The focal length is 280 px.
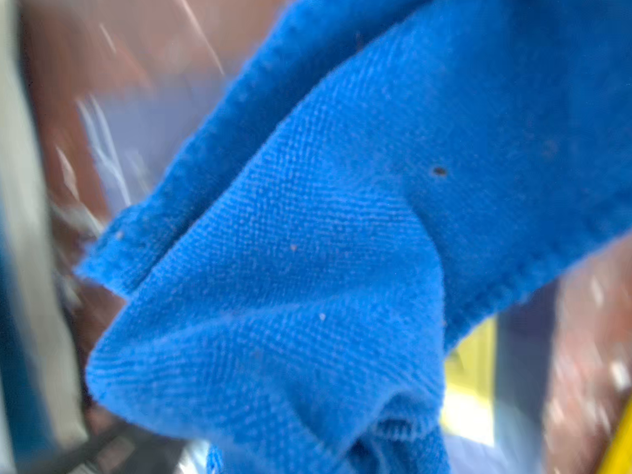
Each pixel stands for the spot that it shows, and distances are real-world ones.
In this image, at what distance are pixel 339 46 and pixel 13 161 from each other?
0.390ft

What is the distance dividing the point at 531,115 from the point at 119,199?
12.5 centimetres

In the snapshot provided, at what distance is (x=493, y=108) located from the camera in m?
0.06

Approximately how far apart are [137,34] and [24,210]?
0.08 metres

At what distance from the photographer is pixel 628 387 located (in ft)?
0.27

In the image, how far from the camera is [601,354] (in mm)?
82

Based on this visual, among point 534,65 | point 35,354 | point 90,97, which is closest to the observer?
point 534,65

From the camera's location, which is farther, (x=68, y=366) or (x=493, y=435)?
(x=68, y=366)

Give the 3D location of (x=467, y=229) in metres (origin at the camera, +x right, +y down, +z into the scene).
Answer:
(0.040, -0.002, 0.073)

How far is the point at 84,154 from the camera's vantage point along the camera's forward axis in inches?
3.82

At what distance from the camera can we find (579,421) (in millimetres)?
89

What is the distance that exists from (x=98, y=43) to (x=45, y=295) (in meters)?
0.10

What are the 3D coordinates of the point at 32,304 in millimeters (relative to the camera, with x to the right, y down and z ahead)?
(-116, 26, 117)

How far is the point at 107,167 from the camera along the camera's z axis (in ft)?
0.32

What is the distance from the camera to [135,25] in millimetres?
81

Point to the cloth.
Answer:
(337,242)

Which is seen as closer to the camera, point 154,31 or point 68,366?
point 154,31

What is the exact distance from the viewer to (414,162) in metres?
0.07
